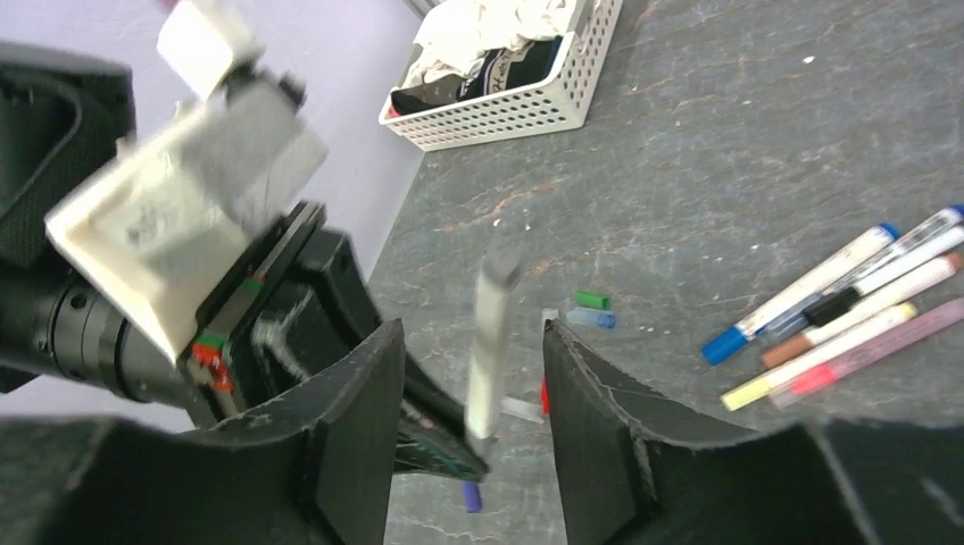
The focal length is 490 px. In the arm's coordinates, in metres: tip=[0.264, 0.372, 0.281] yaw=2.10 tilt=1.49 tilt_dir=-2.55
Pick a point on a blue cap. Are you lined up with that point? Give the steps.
Blue cap: at (731, 341)
Spot straight below the gripper: (716, 473)
Gap right in the picture ≈ 0.034 m
Gap up in the picture ≈ 0.081 m
Picture right, in the arm's axes = (cos(yaw), sin(yaw)) = (cos(2.10), sin(2.10)) = (-0.505, 0.863)
Picture up, in the arm's axes = (-sin(yaw), cos(yaw)) = (-0.863, -0.505)
Move = gap right × picture right + gap up × picture up = 0.034 × (-0.505, 0.863) + 0.081 × (-0.863, -0.505) = (-0.087, -0.012) m
Target = tip + move = (0.264, 0.372) + (-0.087, -0.012) = (0.177, 0.360) m
Distance to move = √((-0.087)² + (-0.012)²) = 0.088 m
Lined up (within 0.02 m)? 0.088 ≥ 0.02, so no
